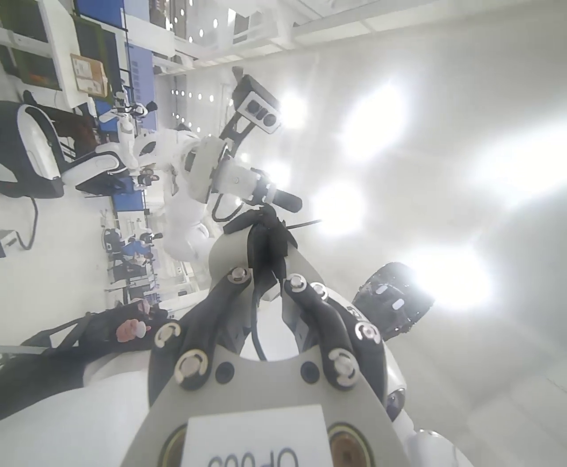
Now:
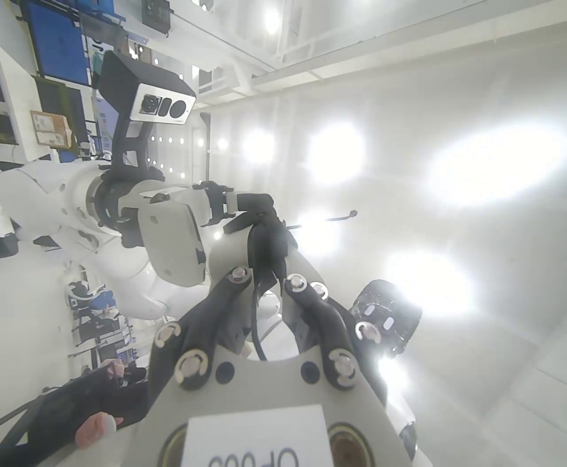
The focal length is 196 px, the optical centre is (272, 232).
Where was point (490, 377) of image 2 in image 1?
[489, 374]
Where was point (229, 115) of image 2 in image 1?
[262, 72]
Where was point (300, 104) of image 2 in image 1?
[344, 63]
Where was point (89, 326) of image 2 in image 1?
[121, 268]
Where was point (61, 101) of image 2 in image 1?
[97, 45]
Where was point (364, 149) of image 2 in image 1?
[408, 123]
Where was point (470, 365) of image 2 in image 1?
[471, 360]
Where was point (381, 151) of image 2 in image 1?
[428, 128]
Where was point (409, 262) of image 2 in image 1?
[431, 253]
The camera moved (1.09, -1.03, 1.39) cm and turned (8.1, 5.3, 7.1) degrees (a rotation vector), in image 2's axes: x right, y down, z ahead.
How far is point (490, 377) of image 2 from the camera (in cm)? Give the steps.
In image 1: (489, 374)
Lens distortion: small
Without the rotation = (489, 374) rotated by (-8.1, -5.3, -7.1) degrees = (489, 375)
Shift in y = 375 − 377 = -2 px, too small to triangulate
Depth by eye ≈ 289.1 cm
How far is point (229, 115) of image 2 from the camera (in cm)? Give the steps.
In image 1: (262, 72)
Lens distortion: small
Without the rotation = (262, 72) rotated by (-8.1, -5.3, -7.1) degrees = (229, 115)
Shift in x = 229 − 229 = 0 px, too small to triangulate
Depth by eye ≈ 607.7 cm
